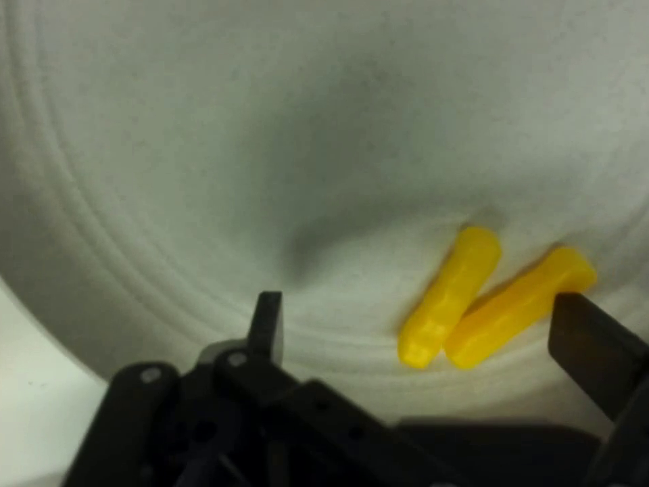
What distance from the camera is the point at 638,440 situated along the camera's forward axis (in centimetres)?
8.3

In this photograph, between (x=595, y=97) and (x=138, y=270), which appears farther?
(x=138, y=270)

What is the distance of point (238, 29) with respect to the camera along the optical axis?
139 mm

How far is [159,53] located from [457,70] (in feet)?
0.279

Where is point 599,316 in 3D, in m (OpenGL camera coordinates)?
(0.075, -0.020, -0.137)

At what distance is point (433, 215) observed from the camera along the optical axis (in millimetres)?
156

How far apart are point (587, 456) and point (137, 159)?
0.143 meters

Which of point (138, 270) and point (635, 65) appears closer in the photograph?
point (635, 65)

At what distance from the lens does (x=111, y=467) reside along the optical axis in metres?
0.083

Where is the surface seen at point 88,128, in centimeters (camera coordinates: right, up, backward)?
(-7.4, 3.6, -15.4)

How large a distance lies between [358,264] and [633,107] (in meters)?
0.090

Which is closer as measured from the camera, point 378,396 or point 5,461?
point 378,396

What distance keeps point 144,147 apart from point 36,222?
4.0cm

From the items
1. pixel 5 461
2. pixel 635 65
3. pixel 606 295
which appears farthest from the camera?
pixel 5 461

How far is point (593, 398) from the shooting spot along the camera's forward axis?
0.442 feet

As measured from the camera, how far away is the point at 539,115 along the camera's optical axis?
0.463ft

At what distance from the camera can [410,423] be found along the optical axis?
0.172m

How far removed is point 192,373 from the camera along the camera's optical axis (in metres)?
0.119

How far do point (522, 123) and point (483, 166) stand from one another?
16 mm

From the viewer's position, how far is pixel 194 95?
14.8 centimetres

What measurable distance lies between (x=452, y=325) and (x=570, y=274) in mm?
39

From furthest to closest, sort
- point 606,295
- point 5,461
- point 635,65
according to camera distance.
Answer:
1. point 5,461
2. point 606,295
3. point 635,65

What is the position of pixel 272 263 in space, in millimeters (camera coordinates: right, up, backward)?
(-18, -7, -169)
